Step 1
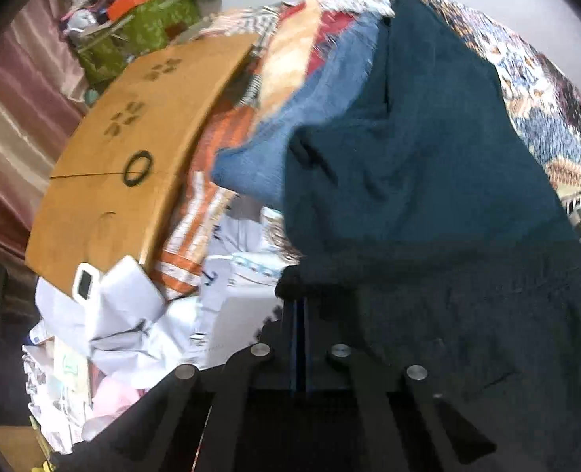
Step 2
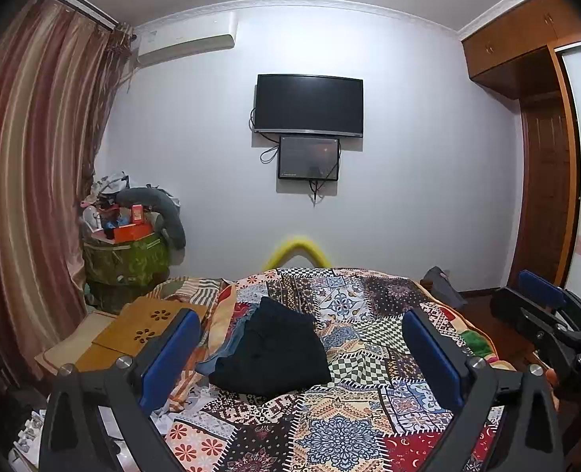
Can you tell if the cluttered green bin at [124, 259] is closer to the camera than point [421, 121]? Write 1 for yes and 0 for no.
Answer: 1
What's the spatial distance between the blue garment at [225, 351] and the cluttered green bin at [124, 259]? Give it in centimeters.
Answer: Best guess: 114.8 cm.
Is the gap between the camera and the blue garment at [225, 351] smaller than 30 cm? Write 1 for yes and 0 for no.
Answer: 0
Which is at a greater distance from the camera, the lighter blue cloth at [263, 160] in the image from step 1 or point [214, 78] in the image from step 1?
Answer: Looks like point [214, 78] in the image from step 1.
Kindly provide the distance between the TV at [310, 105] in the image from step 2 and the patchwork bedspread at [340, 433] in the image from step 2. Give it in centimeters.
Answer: Just about 166.5 cm.
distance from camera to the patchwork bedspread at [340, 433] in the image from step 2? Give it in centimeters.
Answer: It's roughly 28.8 cm from the lens.
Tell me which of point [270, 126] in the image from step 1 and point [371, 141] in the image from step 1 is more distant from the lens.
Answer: The more distant is point [270, 126] in the image from step 1.
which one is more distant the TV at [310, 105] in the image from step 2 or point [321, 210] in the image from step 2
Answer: It would be point [321, 210] in the image from step 2.
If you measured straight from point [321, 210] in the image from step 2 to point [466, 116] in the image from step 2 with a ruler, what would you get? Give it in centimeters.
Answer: It comes to 152.9 cm.
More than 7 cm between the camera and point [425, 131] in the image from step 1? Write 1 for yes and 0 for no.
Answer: 1
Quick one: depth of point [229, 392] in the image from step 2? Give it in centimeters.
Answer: Depth: 46.4 cm.
